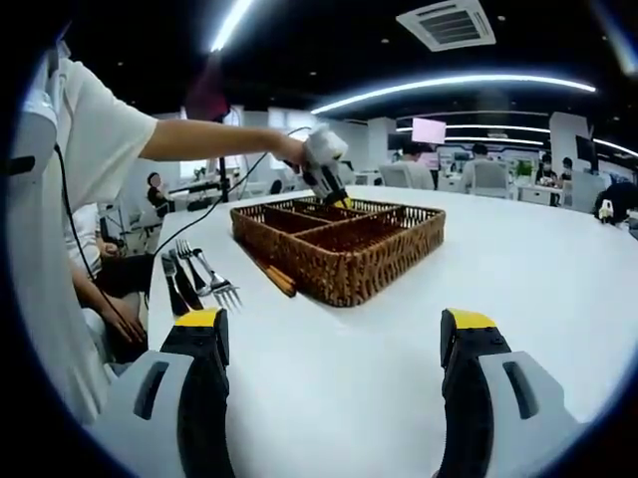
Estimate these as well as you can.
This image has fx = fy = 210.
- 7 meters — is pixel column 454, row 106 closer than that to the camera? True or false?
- true
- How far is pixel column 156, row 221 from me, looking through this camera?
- 2.61 meters
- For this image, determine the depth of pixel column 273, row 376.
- 0.11 meters
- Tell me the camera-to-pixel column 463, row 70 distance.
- 2.26 meters
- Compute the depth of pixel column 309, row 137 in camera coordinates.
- 0.39 meters
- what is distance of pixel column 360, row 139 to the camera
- 5.55 meters
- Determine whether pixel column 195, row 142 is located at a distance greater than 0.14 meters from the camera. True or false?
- true
